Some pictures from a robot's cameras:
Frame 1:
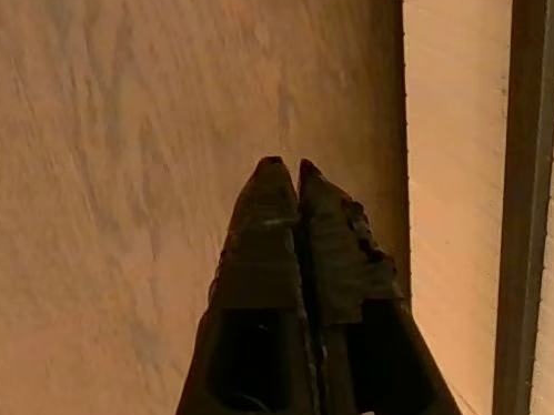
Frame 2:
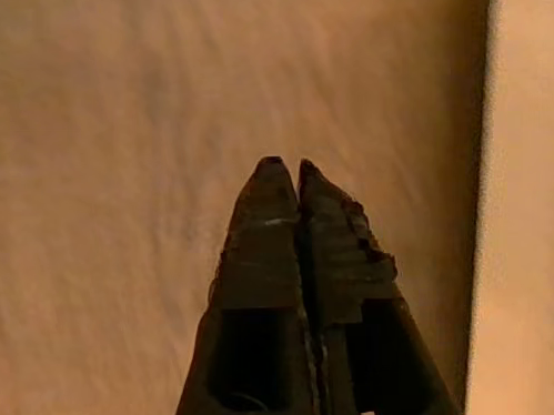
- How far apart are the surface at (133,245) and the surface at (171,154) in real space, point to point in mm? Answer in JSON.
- {"value_mm": 79}
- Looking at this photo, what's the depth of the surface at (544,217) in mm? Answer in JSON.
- {"value_mm": 413}
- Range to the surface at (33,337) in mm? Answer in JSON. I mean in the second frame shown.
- {"value_mm": 556}
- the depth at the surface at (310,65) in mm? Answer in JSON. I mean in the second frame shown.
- {"value_mm": 538}
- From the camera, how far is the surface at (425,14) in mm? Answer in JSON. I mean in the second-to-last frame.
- {"value_mm": 432}
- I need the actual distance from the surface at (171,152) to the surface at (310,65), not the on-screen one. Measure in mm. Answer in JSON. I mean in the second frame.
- {"value_mm": 122}
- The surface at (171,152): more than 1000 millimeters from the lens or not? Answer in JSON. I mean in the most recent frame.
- {"value": false}
